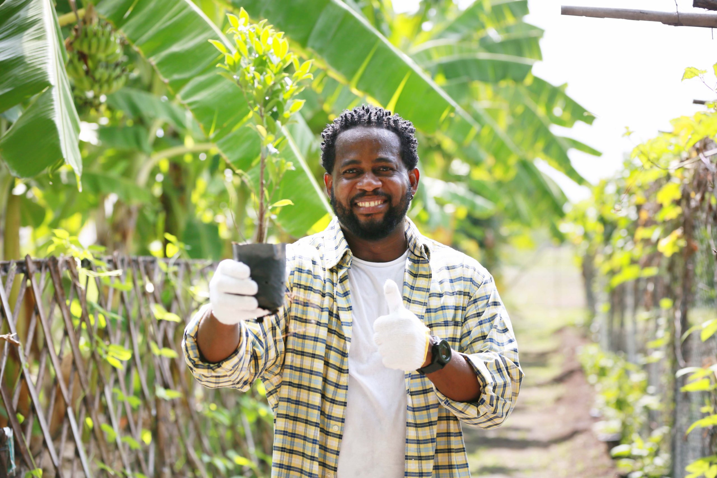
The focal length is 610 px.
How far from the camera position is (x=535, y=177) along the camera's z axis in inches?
269

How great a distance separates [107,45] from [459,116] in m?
2.27

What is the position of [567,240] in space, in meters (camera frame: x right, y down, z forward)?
(3.40, 0.02, 9.88)

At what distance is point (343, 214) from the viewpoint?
5.87ft

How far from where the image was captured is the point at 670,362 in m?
3.57

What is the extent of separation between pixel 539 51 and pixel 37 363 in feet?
18.5

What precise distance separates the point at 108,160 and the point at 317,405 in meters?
4.10

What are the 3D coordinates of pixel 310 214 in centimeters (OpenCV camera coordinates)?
(-22, -11, 281)

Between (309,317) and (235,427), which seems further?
(235,427)

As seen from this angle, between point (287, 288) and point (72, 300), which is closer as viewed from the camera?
point (287, 288)

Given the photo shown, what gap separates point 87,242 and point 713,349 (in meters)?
6.40

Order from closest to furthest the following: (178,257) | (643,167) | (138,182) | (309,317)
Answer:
(309,317) < (643,167) < (178,257) < (138,182)

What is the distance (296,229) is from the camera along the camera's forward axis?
2.83m

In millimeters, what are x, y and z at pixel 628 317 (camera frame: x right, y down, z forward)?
(2640, 769, 5938)

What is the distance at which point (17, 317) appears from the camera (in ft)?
6.84

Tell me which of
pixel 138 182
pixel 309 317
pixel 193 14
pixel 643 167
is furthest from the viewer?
pixel 138 182

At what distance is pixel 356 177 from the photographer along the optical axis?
1.77 metres

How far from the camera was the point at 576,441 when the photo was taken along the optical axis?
626cm

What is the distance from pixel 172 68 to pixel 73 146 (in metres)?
0.83

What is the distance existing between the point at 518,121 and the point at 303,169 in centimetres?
442

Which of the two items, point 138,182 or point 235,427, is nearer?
point 235,427

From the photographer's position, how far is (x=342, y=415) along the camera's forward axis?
1679 millimetres

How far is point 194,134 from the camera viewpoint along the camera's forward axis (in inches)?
171
